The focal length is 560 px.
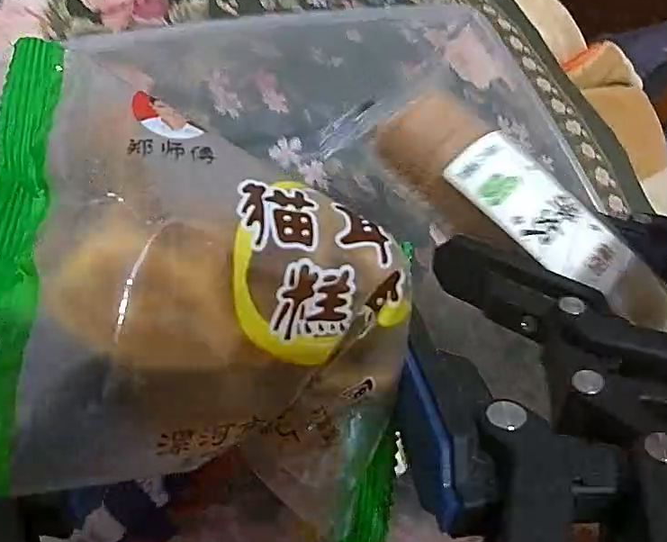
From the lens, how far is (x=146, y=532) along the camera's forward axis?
131 mm

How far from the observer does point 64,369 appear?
0.200ft

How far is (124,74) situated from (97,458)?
109mm

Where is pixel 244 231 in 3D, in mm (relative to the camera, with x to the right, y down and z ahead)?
(-13, -6, 78)

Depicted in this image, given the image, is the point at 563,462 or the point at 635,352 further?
the point at 635,352

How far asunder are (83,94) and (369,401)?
6.7 centimetres

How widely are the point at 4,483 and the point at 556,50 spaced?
41.2 cm

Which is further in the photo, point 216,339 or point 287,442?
point 287,442

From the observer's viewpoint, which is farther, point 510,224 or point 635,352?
point 510,224

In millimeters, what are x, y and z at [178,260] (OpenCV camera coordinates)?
(-20, -1, 72)

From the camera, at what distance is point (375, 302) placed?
0.298ft

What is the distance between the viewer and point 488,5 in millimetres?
353

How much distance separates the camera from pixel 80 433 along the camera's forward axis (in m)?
0.07

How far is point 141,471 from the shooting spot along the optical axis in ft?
0.24

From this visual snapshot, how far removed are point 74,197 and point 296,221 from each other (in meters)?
0.03

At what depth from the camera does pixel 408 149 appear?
0.16 meters

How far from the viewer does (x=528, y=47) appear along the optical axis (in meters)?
0.34

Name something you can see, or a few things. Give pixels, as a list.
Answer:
- green-edged transparent pastry bag (173,297)
